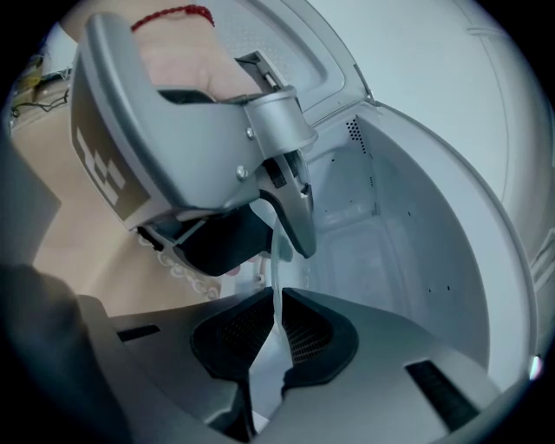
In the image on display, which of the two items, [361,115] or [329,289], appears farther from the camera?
[329,289]

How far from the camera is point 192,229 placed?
0.079 m

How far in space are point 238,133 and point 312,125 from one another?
137 mm

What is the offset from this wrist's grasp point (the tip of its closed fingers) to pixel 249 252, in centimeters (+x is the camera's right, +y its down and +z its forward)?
(-1.9, -2.6, 0.7)

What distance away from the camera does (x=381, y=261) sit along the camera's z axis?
0.795 ft

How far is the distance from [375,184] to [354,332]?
24.9cm

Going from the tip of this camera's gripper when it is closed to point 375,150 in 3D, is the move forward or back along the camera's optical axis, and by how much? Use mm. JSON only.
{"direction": "forward", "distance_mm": 22}

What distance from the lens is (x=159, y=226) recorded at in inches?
2.53

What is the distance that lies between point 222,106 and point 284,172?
6.2 cm

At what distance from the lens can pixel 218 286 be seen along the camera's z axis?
0.152m

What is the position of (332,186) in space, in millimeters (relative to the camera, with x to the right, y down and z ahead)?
(109, -73, 246)

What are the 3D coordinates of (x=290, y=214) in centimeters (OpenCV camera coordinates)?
(1.1, -0.7, 11.0)

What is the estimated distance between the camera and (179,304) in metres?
0.106

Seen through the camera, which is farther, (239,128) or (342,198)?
(342,198)

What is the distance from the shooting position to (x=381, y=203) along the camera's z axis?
22.2cm

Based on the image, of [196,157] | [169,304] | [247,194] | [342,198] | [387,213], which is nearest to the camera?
[196,157]

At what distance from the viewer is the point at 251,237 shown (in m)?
0.117

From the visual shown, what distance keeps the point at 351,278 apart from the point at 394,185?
0.753ft

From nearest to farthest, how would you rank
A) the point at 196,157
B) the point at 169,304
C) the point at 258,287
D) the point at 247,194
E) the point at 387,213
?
1. the point at 196,157
2. the point at 247,194
3. the point at 169,304
4. the point at 258,287
5. the point at 387,213

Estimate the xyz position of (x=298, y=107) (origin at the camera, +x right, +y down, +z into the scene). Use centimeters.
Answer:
(1.2, -6.8, 6.2)

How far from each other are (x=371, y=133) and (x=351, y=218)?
0.235 meters

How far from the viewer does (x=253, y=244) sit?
118mm

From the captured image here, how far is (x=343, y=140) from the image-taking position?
147mm

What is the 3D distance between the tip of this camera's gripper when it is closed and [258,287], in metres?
0.053

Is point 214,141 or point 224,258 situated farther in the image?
point 224,258

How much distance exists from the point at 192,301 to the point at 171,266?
0.045 metres

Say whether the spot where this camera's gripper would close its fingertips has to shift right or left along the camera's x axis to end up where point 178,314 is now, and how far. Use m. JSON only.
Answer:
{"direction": "left", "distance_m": 0.038}
